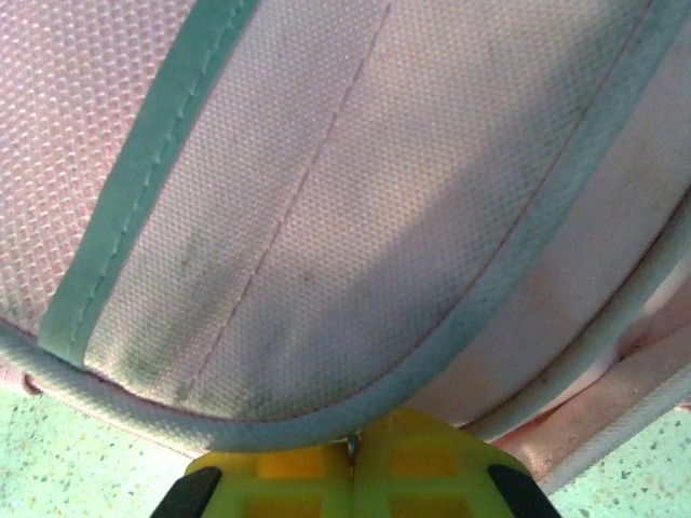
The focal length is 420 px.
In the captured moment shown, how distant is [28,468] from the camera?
0.210m

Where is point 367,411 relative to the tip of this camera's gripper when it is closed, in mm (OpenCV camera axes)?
(2, -12, -29)

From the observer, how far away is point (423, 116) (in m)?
0.060

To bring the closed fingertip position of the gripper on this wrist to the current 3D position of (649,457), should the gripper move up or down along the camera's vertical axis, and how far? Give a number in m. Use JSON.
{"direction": "down", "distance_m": 0.045}

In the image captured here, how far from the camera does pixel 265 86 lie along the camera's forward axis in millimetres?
60

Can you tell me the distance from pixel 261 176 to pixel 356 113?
0.055 feet

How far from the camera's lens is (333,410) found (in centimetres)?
6.5

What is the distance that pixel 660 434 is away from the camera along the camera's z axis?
17.2 centimetres

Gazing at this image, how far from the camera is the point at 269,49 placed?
60 mm

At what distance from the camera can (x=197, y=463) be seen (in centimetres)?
6.5

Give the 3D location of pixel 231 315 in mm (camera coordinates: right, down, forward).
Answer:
(-19, 8, 68)

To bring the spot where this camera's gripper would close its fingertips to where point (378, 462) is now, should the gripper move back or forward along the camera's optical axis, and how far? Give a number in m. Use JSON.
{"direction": "back", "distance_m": 0.028}

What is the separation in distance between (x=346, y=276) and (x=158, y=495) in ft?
0.642

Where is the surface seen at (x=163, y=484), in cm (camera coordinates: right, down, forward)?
(-8.8, 10.6, 20.0)

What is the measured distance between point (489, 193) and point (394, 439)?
0.141ft

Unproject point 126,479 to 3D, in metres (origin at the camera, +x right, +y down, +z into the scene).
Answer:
(-0.107, 0.105, 0.203)

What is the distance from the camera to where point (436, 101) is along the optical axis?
0.197 ft

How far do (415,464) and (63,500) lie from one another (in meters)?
0.222

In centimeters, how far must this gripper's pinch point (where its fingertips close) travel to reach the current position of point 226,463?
3.5

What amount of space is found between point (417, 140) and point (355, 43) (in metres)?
0.016

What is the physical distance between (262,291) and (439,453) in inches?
1.54

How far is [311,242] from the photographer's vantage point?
0.214 ft
